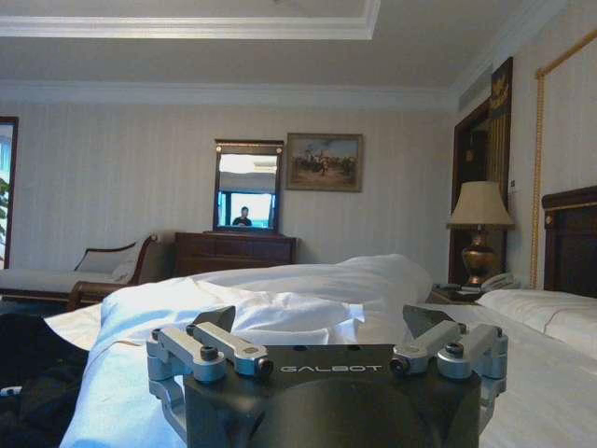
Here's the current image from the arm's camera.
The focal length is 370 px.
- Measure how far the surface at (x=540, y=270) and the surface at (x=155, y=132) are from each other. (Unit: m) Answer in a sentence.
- The straight-line distance between the surface at (x=540, y=270) and the surface at (x=155, y=132) is 3.73m.
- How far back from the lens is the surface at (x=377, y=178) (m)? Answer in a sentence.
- The depth of the surface at (x=377, y=178) is 3.81m.
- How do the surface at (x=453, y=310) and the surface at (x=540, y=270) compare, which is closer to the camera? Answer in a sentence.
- When the surface at (x=453, y=310) and the surface at (x=540, y=270) are compared by distance to the camera, the closer is the surface at (x=453, y=310).
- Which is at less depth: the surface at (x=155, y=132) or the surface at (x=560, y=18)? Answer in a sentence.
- Depth-wise, of the surface at (x=155, y=132) and the surface at (x=560, y=18), the nearer is the surface at (x=560, y=18).
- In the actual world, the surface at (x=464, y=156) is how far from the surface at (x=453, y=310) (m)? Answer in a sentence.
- The vector from the surface at (x=464, y=156) to the surface at (x=453, y=310) has a length of 2.37m.
